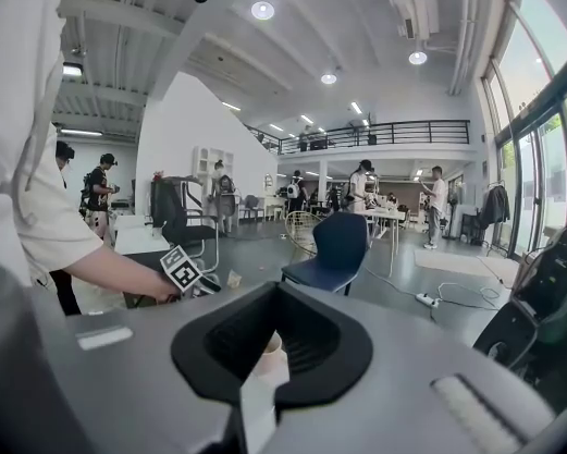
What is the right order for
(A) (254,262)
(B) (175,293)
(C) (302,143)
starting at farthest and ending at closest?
1. (C) (302,143)
2. (A) (254,262)
3. (B) (175,293)

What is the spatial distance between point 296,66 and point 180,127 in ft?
16.866

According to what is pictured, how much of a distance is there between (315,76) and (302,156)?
3.440 metres

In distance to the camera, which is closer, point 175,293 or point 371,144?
point 175,293

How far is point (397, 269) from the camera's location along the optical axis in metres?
2.088

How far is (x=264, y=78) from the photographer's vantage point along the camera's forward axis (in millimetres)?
5028

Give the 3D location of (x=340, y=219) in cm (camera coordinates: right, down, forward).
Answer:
(43.7, -5.3, 123.0)

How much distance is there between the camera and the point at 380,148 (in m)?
4.592

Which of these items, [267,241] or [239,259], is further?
[267,241]

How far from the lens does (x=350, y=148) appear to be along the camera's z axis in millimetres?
5204

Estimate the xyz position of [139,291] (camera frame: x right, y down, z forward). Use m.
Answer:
(-0.320, 0.157, 0.294)

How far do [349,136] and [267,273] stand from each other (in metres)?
6.195

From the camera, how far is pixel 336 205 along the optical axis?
151.08 inches

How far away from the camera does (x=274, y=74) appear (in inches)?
189.14

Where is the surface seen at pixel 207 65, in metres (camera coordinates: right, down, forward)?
(-2.842, -5.818, 3.939)

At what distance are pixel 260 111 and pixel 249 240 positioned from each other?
704.0 centimetres

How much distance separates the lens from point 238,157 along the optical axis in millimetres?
4085

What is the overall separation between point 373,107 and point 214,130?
18.179ft

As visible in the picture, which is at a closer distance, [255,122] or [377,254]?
[377,254]

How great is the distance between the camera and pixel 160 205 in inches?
78.11

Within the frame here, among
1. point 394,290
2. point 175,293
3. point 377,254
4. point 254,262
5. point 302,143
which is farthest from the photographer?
point 302,143

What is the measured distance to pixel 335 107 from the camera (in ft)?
18.139

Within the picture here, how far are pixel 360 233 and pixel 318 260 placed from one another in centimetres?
39.6
